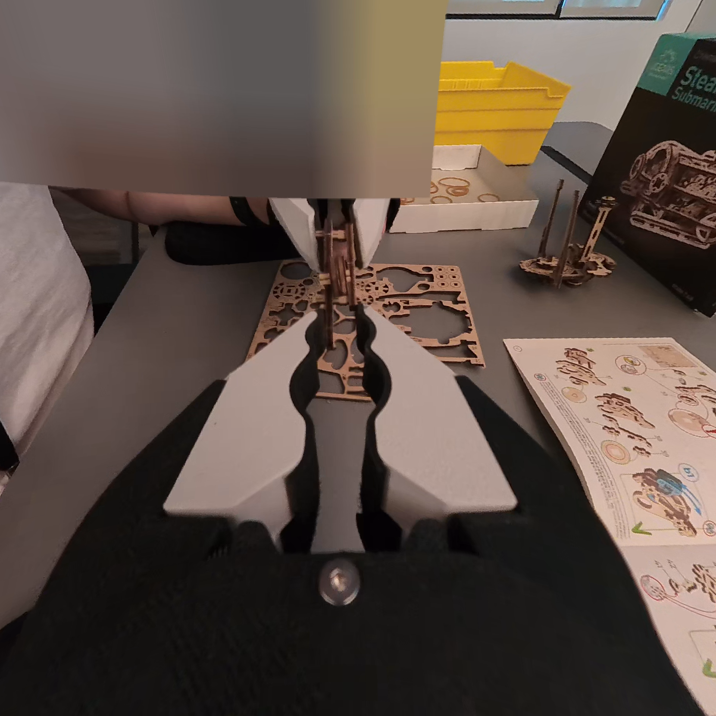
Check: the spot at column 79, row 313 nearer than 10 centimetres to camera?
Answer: Nope.
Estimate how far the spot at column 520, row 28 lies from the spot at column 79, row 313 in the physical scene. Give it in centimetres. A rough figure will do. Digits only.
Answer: 320
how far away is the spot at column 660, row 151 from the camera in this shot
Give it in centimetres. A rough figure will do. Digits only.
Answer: 33
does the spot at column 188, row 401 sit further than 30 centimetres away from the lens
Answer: Nope.
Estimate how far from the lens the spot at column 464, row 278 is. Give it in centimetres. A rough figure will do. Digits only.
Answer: 35
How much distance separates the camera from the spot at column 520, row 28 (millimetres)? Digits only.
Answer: 2235
